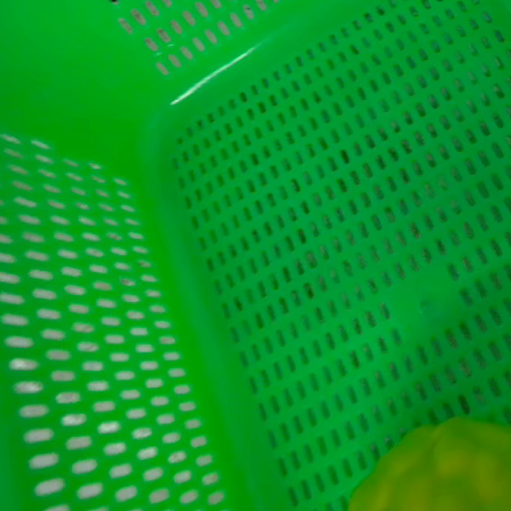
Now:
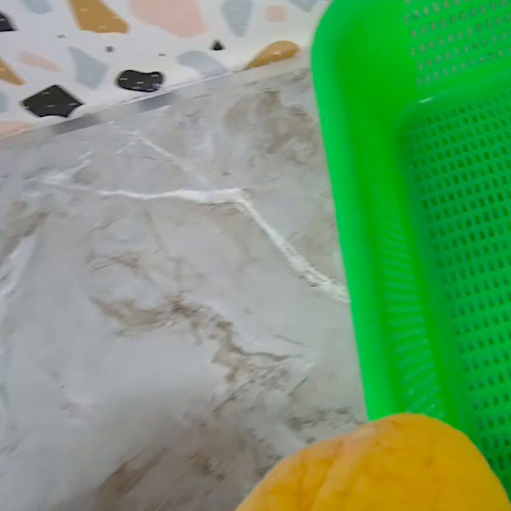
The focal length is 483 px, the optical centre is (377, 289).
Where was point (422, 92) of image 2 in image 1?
[173, 84]
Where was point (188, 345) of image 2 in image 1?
out of view
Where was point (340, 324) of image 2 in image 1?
hidden
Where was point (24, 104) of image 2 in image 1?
out of view
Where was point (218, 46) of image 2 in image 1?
out of view
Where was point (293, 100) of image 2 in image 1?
hidden
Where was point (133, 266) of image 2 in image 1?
out of view
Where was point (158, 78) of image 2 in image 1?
out of view
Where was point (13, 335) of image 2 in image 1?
out of view
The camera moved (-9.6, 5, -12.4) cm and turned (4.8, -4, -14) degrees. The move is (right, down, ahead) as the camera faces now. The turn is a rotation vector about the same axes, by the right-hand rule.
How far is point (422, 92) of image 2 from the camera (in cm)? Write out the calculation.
Match in image 1: (173, 84)
Lens distortion: small, but non-square pixels can throw off triangulation
Depth by eye ≈ 37.7 cm
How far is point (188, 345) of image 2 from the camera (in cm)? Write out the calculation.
Match in image 1: out of view, so can't triangulate
Depth by eye ≈ 36.8 cm
